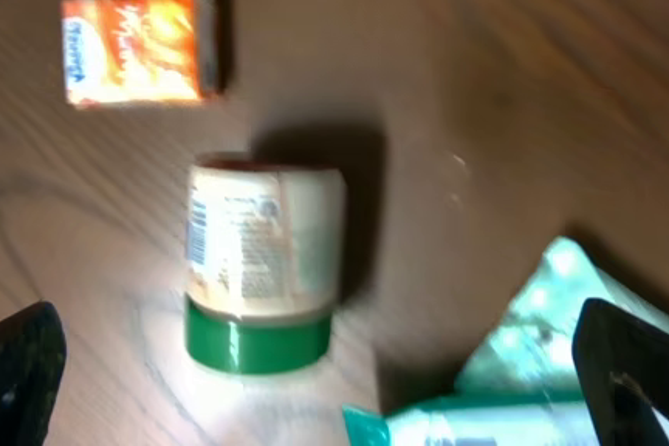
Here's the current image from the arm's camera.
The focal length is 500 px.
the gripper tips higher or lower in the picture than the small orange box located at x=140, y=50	Lower
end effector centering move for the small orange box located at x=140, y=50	Left by 83 mm and up by 22 mm
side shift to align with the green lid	Left by 29 mm
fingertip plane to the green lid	77 mm
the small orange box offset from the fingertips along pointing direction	166 mm
